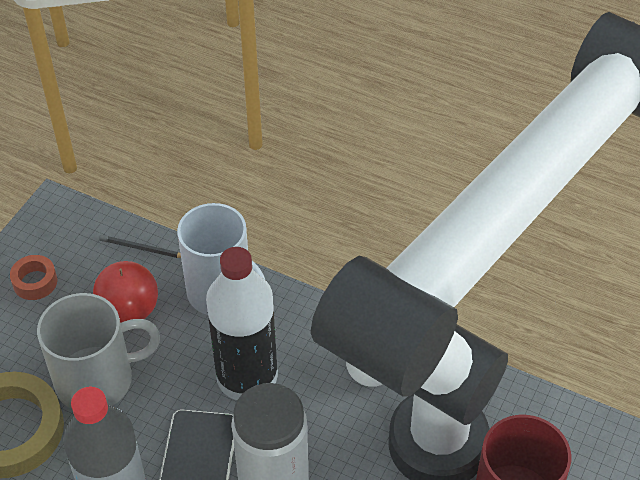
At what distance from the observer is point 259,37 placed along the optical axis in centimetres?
276.2

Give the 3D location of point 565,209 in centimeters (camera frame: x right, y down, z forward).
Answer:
(48.3, -6.0, 244.3)

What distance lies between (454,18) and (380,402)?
1657 millimetres

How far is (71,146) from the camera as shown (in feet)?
8.090

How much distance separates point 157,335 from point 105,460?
0.210 m

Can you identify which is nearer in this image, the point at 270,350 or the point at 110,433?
the point at 110,433

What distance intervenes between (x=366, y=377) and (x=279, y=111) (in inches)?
55.36

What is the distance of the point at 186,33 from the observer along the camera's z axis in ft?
9.094

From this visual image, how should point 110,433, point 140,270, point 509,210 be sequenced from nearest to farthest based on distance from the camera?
point 509,210 < point 110,433 < point 140,270

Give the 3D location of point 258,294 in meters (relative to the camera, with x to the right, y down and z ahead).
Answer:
(-0.059, 0.052, 1.192)

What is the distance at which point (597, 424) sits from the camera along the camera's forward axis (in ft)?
4.209

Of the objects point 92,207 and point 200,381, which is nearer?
point 200,381

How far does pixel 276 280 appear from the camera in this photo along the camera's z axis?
4.601 feet

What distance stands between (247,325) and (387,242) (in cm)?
121.6

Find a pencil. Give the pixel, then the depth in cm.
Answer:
(139, 246), 142.6 cm

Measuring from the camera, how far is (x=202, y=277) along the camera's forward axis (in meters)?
1.319

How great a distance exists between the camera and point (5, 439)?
127.7cm

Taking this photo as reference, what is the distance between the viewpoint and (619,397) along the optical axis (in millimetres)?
2173
